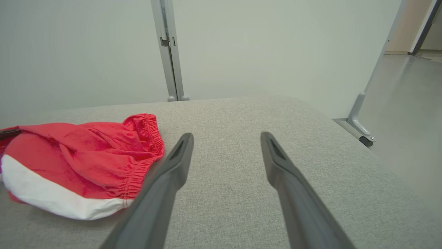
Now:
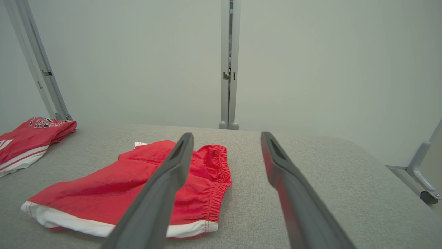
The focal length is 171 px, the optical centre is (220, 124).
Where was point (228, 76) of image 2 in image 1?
[166, 42]
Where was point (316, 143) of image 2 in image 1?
[262, 102]
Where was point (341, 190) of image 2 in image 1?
[286, 143]
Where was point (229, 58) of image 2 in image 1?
[164, 19]
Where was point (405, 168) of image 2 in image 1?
[346, 119]
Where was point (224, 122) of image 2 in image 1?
[173, 97]
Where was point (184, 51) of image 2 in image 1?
[107, 14]
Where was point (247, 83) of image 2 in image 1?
[190, 48]
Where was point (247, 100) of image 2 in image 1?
[193, 69]
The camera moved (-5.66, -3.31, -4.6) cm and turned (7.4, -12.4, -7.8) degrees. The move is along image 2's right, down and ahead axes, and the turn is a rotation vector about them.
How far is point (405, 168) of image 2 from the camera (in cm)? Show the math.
In image 1: (346, 119)
Lens distortion: too large to triangulate
Depth ≈ 85.9 cm
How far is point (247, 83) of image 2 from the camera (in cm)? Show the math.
In image 1: (190, 48)
Lens distortion: small
With the camera's turn undone = (190, 48) rotated by (-7.4, 12.4, 7.8) degrees = (236, 73)
Disparity in x = 236 - 247 = -11 px
Pixels from centre = 236 - 220 = 16 px
Depth = (focal length · move right - pixels from centre · move ahead) / disparity = (171 · (-5.66) - 16 · (-4.6)) / (-11) = (-967.86 - (-73.6)) / (-11) = -894.26 / (-11) = 81.3 cm
